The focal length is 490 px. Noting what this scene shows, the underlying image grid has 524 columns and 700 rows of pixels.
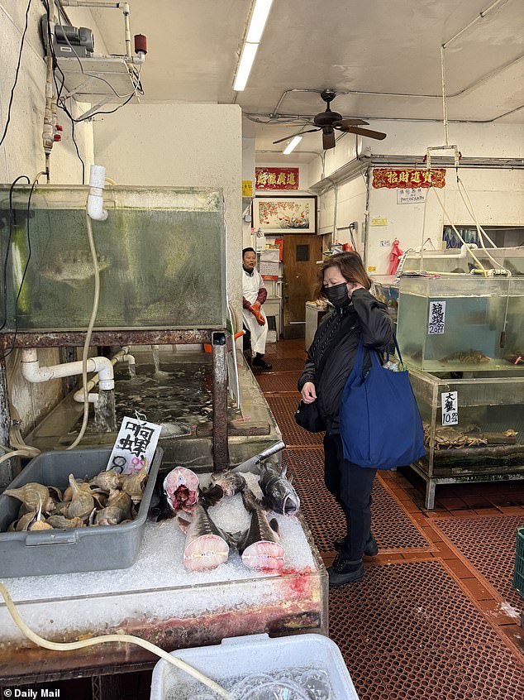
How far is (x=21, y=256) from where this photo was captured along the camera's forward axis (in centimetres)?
164

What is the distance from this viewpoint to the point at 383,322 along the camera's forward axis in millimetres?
2211

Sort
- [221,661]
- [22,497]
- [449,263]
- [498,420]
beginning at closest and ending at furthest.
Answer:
[221,661], [22,497], [498,420], [449,263]

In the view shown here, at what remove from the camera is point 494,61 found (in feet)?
16.3

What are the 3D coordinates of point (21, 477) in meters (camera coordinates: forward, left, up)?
(1.54, 0.75, -0.40)

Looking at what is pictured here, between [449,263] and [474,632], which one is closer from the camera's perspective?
[474,632]

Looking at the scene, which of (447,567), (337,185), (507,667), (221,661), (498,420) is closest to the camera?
(221,661)

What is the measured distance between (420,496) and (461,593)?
1058 millimetres

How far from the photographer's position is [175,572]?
1.31 m

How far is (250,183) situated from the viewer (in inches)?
261

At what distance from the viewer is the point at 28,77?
203 cm

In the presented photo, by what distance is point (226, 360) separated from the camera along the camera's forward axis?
182 centimetres

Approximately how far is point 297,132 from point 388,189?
1.65m

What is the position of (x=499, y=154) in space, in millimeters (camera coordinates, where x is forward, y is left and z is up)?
(6898, -3345, 2751)

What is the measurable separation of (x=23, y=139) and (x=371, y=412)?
1.85 m

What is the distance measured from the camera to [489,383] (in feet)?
10.9

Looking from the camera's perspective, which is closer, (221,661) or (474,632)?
(221,661)

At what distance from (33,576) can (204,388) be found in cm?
159

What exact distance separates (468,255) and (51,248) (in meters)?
3.85

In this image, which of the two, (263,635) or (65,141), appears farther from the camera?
(65,141)

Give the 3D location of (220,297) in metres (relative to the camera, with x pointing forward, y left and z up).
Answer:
(1.77, 0.15, 0.19)

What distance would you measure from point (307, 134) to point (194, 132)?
395 cm

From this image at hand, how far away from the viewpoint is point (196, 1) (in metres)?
3.81
